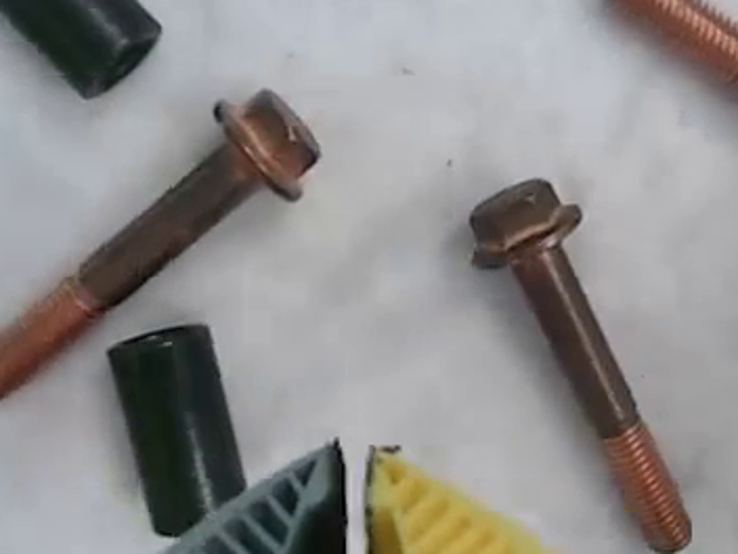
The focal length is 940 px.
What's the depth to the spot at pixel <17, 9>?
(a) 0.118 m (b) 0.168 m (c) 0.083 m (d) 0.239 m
(b) 0.168 m

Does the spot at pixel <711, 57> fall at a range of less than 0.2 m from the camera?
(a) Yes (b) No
(a) Yes

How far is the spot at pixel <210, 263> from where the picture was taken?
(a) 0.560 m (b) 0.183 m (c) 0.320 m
(b) 0.183 m

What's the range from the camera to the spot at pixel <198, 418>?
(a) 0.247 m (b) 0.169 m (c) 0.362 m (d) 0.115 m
(b) 0.169 m

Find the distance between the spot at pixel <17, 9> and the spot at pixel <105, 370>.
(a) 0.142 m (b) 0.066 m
(b) 0.066 m

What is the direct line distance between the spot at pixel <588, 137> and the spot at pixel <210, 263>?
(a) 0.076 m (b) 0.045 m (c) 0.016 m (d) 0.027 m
(a) 0.076 m

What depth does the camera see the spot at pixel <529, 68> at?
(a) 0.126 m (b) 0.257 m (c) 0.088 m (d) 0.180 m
(d) 0.180 m

